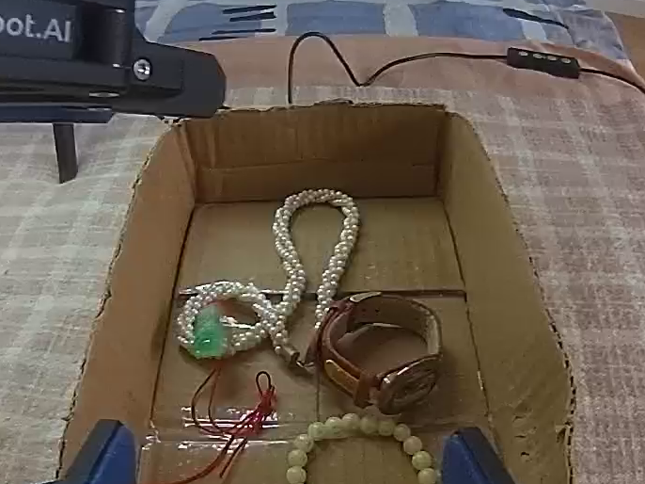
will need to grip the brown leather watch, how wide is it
The estimated width of the brown leather watch is 56 mm.
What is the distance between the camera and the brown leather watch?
The camera sees the brown leather watch at a depth of 235 mm.
